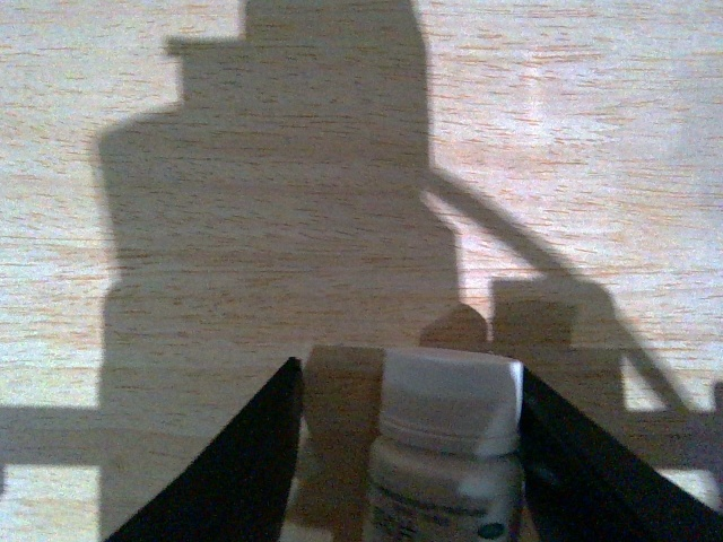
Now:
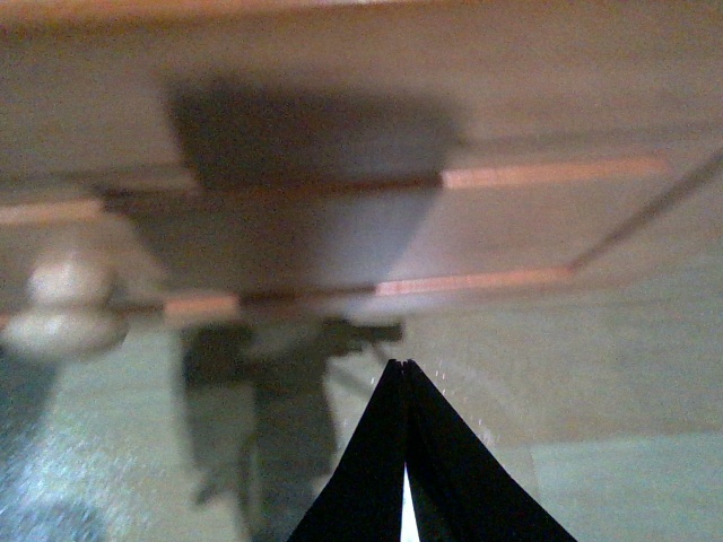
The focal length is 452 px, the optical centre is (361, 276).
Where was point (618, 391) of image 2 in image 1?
out of view
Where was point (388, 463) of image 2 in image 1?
on the gripper
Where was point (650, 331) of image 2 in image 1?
out of view
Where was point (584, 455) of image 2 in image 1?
out of view
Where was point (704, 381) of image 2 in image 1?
out of view
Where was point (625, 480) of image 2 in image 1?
out of view
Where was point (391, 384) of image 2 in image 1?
on the gripper
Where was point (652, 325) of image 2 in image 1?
out of view
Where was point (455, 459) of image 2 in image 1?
on the gripper
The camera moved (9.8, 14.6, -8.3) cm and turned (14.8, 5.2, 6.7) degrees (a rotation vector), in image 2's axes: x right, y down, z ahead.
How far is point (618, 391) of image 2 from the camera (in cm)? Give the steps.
Match in image 1: out of view, so can't triangulate
Estimated depth ≈ 41.3 cm
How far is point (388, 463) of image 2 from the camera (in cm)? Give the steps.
Match in image 1: it moves with the camera, so can't triangulate
Estimated depth ≈ 6.9 cm
